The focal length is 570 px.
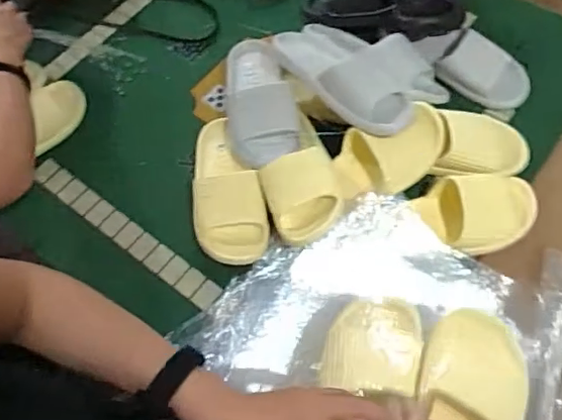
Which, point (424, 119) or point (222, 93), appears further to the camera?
point (222, 93)

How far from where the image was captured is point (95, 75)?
3.087 ft

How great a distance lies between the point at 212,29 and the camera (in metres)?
0.98

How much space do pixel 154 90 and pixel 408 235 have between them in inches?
18.49

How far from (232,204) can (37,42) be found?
478 mm

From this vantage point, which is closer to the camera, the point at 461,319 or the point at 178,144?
the point at 461,319

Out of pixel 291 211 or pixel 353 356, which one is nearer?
pixel 353 356

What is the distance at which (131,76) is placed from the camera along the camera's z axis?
3.102 feet

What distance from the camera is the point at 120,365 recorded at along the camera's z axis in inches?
18.66

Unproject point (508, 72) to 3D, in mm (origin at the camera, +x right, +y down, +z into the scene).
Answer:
(348, -210, 874)

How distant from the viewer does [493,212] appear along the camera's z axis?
77.0cm

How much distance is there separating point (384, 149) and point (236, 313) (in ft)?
0.97

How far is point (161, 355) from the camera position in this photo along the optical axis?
19.13 inches

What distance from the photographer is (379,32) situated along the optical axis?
0.92m

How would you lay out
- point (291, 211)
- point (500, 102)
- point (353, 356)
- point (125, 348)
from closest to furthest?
point (125, 348) → point (353, 356) → point (291, 211) → point (500, 102)

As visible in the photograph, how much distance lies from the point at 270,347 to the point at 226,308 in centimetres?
7.9

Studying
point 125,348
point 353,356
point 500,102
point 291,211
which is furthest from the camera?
point 500,102

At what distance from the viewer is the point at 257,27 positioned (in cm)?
96.9

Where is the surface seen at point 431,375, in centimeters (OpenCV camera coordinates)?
(14.7, 16.2, 56.2)

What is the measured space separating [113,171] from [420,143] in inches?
17.96

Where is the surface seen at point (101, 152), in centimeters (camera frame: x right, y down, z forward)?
(-27.7, -8.8, 88.6)

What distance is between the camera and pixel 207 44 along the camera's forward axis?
969 mm

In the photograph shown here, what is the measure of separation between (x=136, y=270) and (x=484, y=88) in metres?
0.58
